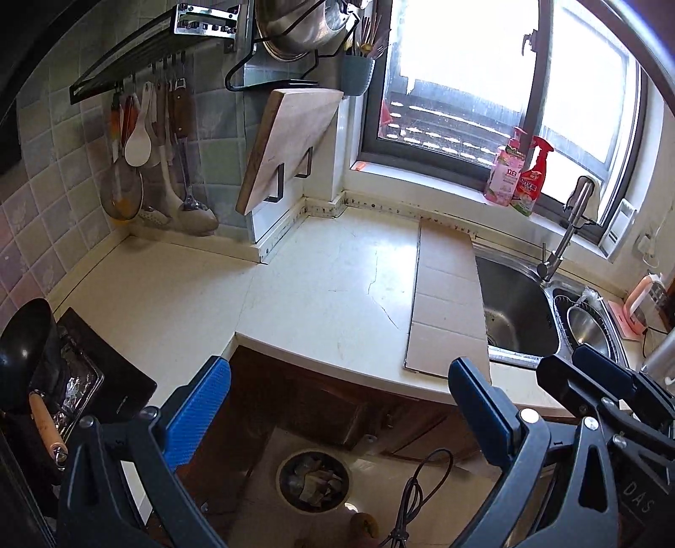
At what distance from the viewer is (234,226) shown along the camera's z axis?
521 millimetres

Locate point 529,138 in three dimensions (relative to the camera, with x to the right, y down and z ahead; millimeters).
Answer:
(603, -461, 541)

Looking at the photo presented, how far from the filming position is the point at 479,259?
26.79 inches

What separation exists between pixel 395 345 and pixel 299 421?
51.8 centimetres

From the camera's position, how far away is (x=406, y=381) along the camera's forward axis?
14.88 inches

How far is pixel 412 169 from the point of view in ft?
2.517

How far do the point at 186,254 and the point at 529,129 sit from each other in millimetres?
1071

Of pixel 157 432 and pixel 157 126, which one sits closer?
pixel 157 432

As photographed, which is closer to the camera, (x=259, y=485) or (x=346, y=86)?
(x=346, y=86)

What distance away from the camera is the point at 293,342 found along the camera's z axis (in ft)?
1.373

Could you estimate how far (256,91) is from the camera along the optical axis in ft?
1.051

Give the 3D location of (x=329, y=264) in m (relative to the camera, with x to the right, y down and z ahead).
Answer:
(-0.014, -0.047, 0.567)

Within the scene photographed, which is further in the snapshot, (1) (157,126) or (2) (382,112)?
(2) (382,112)

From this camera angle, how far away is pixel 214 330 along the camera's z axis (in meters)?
0.419

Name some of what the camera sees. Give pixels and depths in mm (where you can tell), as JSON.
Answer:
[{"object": "cutting board", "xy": [287, 148], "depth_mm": 407}, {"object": "round trash bin", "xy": [314, 481], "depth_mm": 744}, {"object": "pale counter", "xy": [329, 287], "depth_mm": 518}, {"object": "flat cardboard sheet", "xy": [447, 295], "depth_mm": 511}, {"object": "black wok", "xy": [30, 342]}]

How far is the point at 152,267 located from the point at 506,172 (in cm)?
101.3

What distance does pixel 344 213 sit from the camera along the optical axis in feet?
2.430

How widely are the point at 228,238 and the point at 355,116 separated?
483 mm
